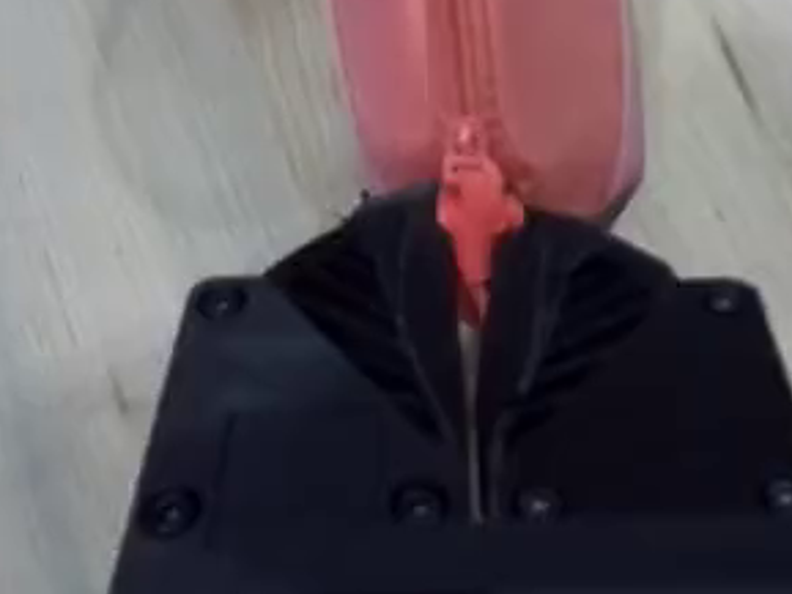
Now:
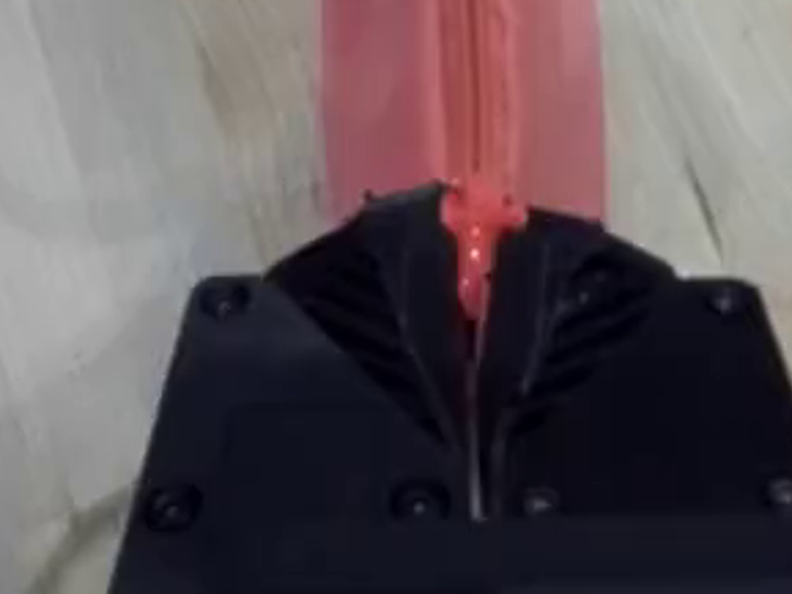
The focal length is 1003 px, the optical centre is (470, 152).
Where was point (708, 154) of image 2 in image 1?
[736, 11]
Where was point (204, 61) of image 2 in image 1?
out of view
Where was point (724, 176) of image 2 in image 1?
[755, 32]
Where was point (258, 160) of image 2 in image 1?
[279, 54]
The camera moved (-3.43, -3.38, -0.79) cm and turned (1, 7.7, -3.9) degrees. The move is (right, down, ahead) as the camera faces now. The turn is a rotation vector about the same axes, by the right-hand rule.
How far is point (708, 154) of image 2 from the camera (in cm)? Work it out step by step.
Match in image 1: (736, 11)
Lens distortion: small
Corrected for the turn = (736, 11) rotated by (-1, -7.7, 3.9) degrees = (604, 46)
Disparity in y = 46 - 154 = -108 px
Pixels from centre = 46 - 152 = -106 px
Depth = (focal length * move down - pixels from centre * move ahead) / disparity = (1003 * (-3.38) - (-106) * (-0.79)) / (-108) = (-3390.14 - 83.74) / (-108) = -3473.88 / (-108) = 32.2 cm
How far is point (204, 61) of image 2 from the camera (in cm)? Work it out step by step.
Match in image 1: out of view, so can't triangulate
Estimated depth ≈ 32.2 cm
